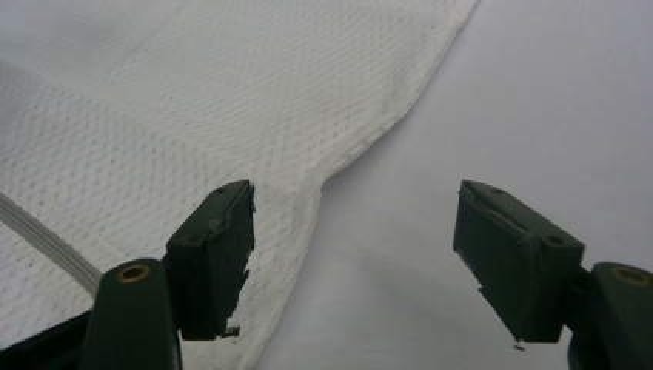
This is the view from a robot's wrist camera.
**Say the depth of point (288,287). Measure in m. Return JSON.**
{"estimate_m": 0.144}

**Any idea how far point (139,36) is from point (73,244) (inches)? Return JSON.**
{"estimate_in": 6.2}

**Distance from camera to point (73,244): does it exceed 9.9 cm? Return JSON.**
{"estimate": true}

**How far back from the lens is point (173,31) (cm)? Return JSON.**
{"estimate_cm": 24.0}

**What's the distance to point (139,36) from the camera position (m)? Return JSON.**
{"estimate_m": 0.241}

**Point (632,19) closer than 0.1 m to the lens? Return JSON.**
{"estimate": false}

